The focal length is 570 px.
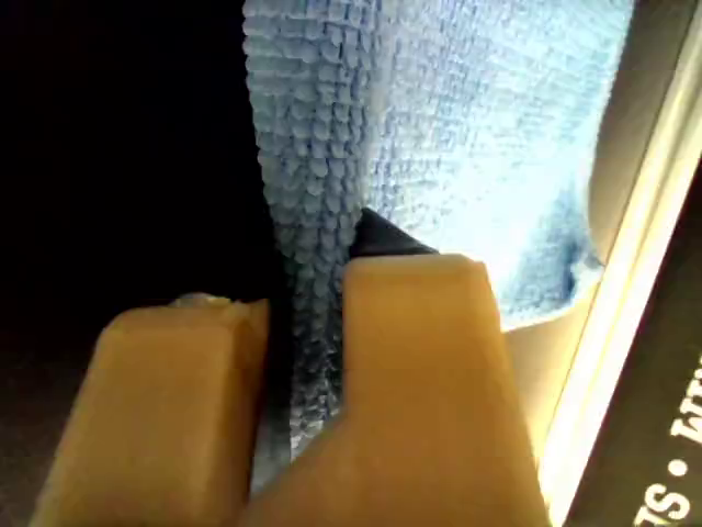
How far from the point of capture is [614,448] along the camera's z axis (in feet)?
1.346

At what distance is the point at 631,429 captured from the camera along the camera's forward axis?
402mm

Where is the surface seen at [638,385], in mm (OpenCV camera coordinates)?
(198, 70, 394)

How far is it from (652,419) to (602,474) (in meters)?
0.058

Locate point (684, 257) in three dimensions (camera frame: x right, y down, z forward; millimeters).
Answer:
(214, -19, 365)

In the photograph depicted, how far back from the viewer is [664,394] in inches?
15.19

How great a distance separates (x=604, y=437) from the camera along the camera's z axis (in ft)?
1.356

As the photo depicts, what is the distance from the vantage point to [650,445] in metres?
0.396

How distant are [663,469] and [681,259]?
14.9cm

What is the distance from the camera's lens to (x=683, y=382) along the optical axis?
0.377 meters

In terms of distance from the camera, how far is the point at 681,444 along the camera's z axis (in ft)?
1.258

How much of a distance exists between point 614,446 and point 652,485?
0.036 metres

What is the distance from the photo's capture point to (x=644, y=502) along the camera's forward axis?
1.326 ft

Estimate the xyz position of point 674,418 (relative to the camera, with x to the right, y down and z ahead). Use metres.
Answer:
(0.218, 0.091, 0.385)

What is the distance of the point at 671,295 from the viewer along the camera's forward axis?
37.3 cm
